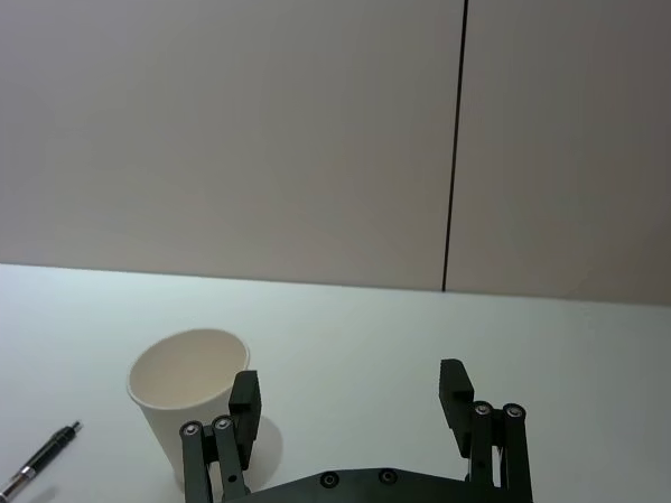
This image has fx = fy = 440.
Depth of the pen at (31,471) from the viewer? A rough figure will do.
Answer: 0.39 meters.
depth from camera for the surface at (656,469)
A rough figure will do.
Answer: 0.37 meters.
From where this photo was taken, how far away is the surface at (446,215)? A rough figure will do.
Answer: 0.55 meters.
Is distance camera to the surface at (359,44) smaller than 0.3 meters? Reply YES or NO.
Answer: NO.
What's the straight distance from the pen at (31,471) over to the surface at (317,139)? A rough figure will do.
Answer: 0.43 meters.
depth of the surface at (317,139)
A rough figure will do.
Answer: 0.53 meters.
